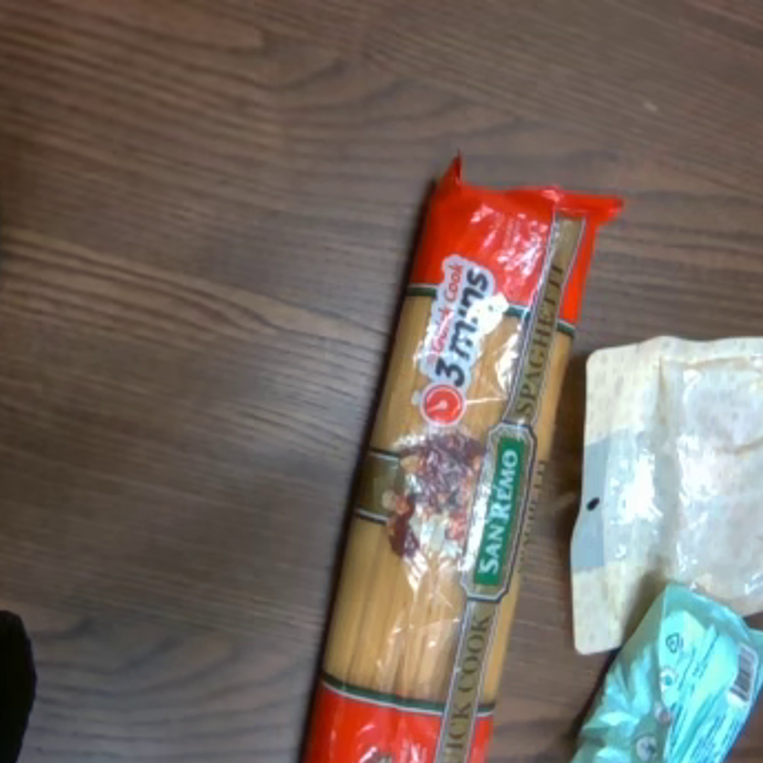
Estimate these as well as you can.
Compared with the jaws, the pale green packet is off to the right.
The approach depth from the fingertips to the pale green packet is about 18.1 centimetres.
